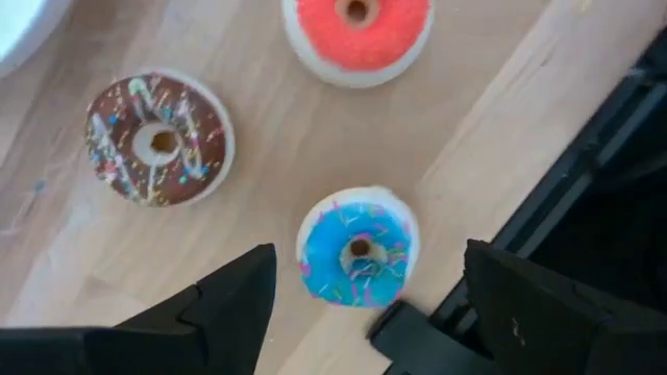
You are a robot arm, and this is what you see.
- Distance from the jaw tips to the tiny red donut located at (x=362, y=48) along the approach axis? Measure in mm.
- Approximately 24 millimetres.
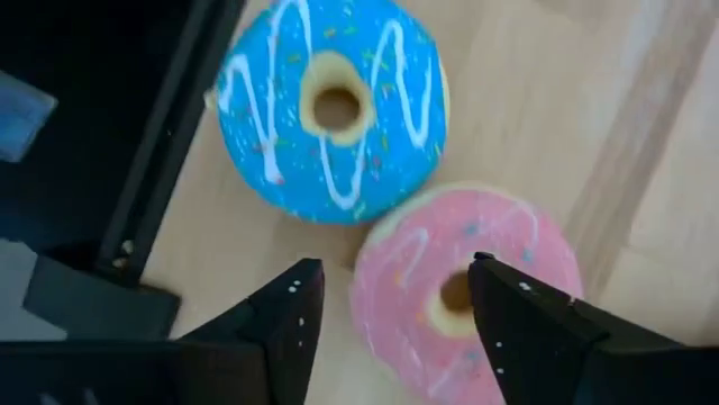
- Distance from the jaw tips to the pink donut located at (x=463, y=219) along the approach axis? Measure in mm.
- Approximately 17 millimetres.
